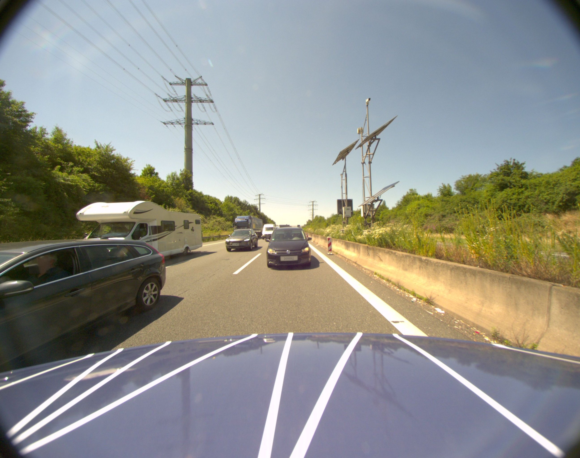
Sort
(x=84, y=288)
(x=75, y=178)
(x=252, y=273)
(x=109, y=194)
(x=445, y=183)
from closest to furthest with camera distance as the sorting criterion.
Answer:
(x=84, y=288)
(x=252, y=273)
(x=75, y=178)
(x=109, y=194)
(x=445, y=183)

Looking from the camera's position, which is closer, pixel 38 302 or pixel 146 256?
pixel 38 302

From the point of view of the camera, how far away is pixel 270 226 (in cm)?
3352

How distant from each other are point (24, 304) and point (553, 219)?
35695 millimetres

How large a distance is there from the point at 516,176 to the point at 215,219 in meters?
54.6

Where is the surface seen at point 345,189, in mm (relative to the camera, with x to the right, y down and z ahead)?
(3775, -2936, 14208)

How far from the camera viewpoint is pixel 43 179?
15800mm

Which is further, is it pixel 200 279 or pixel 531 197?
pixel 531 197

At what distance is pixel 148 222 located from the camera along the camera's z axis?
382 inches

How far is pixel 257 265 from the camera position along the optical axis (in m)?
9.42

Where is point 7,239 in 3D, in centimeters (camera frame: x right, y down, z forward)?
(-1695, 49, 1217)

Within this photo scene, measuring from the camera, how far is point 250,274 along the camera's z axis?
24.7ft

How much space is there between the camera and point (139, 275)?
378cm

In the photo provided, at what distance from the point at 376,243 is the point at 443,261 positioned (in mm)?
2673

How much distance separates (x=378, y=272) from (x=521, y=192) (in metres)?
31.9

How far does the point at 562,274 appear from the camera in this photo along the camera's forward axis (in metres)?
2.76

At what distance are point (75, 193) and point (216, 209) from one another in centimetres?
3895

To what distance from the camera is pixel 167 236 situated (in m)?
11.0

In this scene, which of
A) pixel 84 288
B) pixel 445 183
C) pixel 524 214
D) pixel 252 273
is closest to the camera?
pixel 84 288

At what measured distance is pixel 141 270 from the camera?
155 inches

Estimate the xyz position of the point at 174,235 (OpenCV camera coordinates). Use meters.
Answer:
(-6.72, 0.26, 11.78)

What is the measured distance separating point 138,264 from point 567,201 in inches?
1439

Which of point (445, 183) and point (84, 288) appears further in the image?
point (445, 183)
